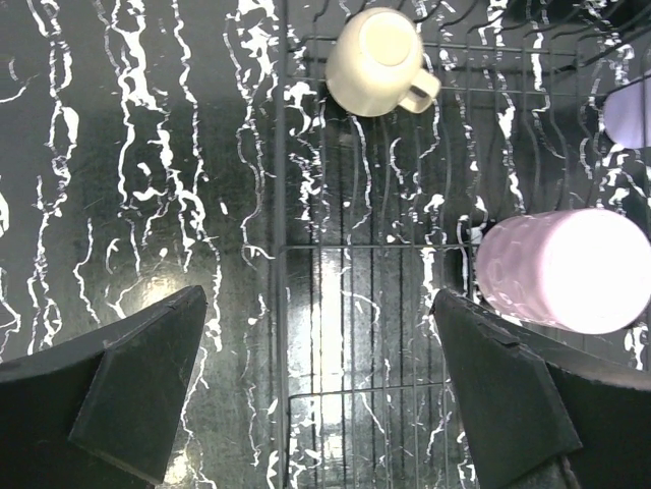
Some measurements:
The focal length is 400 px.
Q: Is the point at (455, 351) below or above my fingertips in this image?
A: Below
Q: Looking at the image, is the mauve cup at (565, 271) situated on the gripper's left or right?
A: Right
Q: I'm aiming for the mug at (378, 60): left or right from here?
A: Right
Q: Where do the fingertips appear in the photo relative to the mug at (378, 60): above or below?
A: Below
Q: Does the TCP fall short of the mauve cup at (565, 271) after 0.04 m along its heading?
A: Yes
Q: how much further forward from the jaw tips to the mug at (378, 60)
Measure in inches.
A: 7 in
